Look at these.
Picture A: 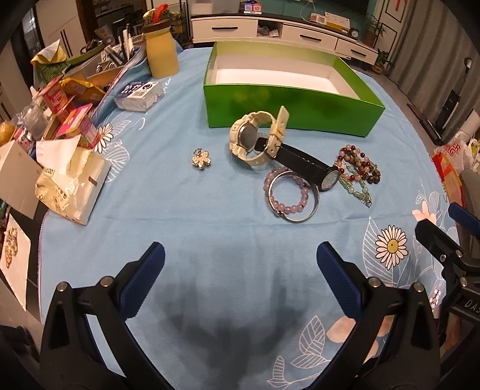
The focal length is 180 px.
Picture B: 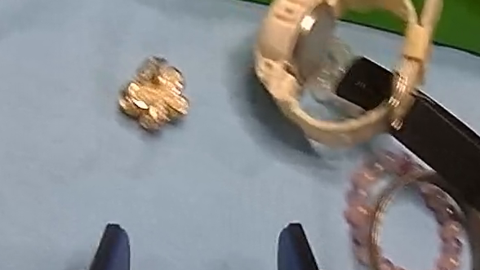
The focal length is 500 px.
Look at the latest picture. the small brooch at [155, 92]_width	2 centimeters
